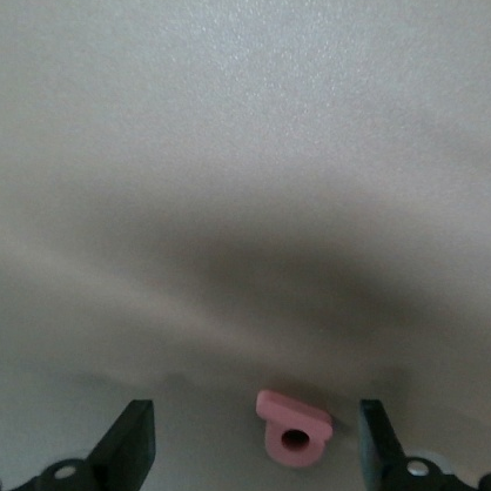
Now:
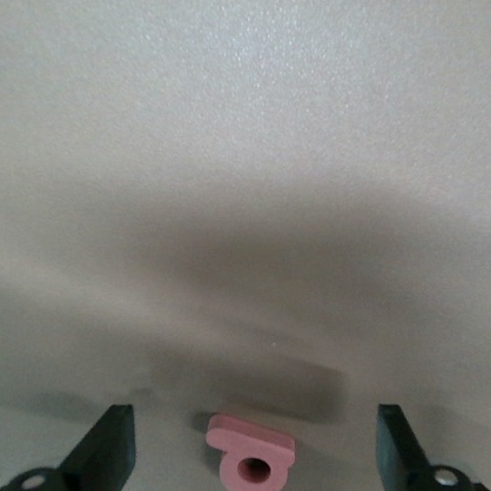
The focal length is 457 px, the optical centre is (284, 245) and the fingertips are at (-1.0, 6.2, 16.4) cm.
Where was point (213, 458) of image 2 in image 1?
[260, 427]
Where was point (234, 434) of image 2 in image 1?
[277, 407]
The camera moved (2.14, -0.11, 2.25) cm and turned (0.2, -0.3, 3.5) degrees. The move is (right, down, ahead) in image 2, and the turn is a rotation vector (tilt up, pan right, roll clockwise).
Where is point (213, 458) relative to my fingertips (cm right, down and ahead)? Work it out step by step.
In image 1: (260, 427)
Lens distortion: small
With the camera's turn undone = (260, 427) rotated by (-0.2, 0.3, -3.5) degrees = (274, 430)
Disparity in x = 274 - 213 = 61 px
Pixels from centre = 274 - 284 = -10 px
Depth = (focal length · move right - pixels from centre · move ahead) / disparity = (457 · 2.14 - (-10) · 2.25) / 61 = (977.98 - (-22.5)) / 61 = 1000.48 / 61 = 16.4 cm
Right of the camera = (x - centre x) · depth / focal length = (213 - 284) · 16.4 / 457 = -2.5 cm
Down from the camera = (y - centre y) · depth / focal length = (458 - 245) · 16.4 / 457 = 7.6 cm
Offset = (right, down, depth) - fingertips = (-2.5, 7.6, 16.4) - (-1.0, 6.2, 16.4) = (-1.5, 1.4, 0.0) cm
Would closing now pinch that exact spot? maybe
